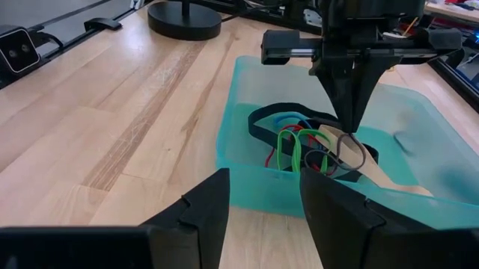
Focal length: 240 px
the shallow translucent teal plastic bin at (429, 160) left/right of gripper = right
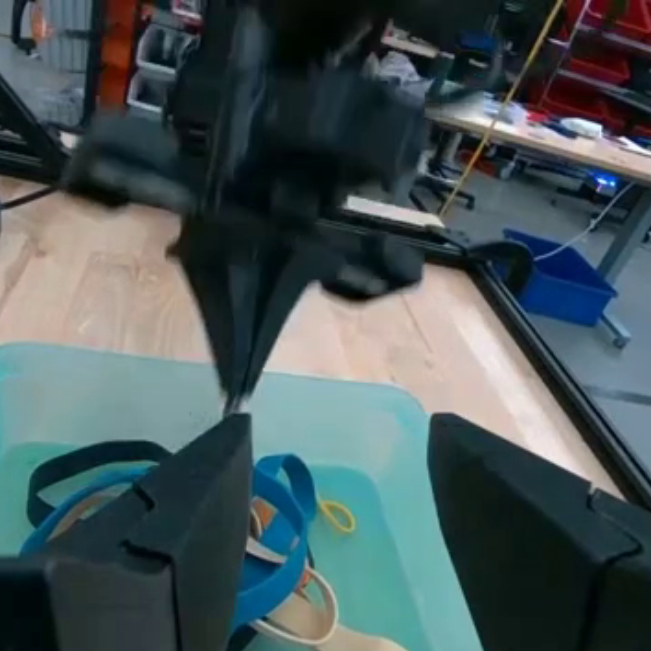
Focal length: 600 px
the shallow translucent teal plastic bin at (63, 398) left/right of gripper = left
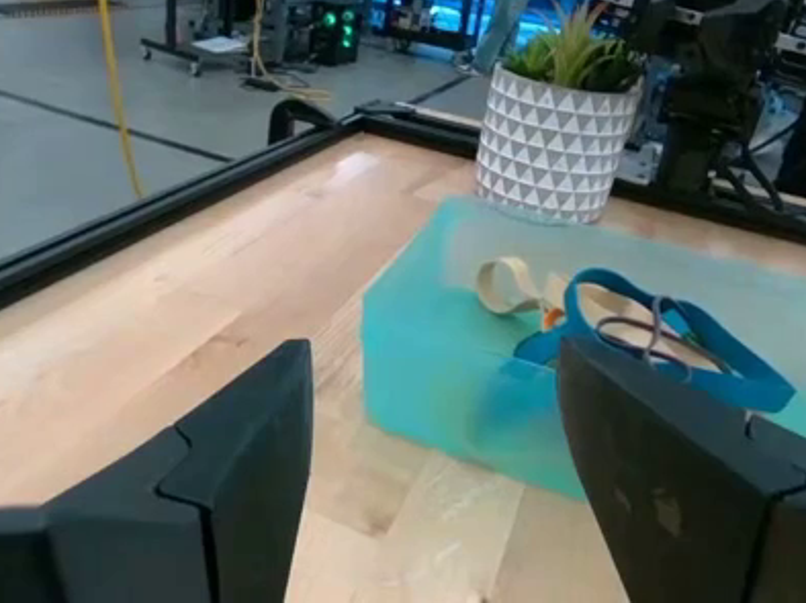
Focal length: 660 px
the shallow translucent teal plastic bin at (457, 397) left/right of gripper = right
